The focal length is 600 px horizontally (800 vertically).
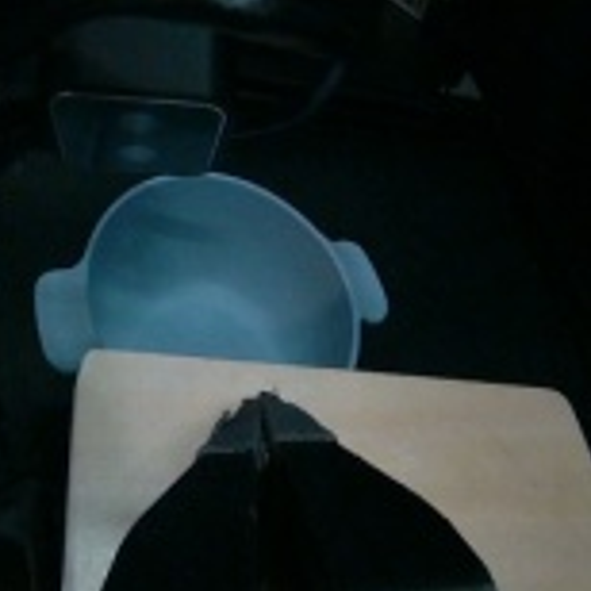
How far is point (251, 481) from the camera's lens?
3.94 inches

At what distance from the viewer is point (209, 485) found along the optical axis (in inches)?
3.85

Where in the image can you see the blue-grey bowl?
(209,270)

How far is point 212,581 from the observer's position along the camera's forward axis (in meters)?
0.075

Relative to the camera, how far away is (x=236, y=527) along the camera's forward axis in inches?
3.43

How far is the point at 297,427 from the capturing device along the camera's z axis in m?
0.119

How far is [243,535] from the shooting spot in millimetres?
85

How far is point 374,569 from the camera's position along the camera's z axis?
0.078 meters

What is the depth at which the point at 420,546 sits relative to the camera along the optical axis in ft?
0.270
